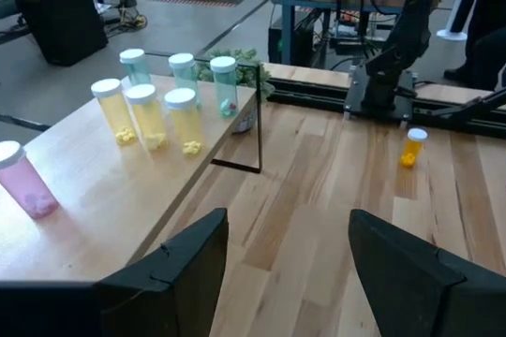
Looking at the image, is the yellow bottle at (181, 97) to the left or to the right of the gripper's fingertips?
=> left
In this image, which way should the gripper move vertically to get farther from the yellow bottle at (181, 97)? Answer up or down.
=> down
Please say whether the yellow bottle at (181, 97) appears left or right of the pink bottle at (1, 159) in the photo.
=> right
To head to the pink bottle at (1, 159), should the yellow bottle at (181, 97) move down or up in the image?
=> down
Is 0.17 m forward too far, in the sense that the gripper's fingertips would go past the pink bottle at (1, 159)? Yes or no?
=> yes
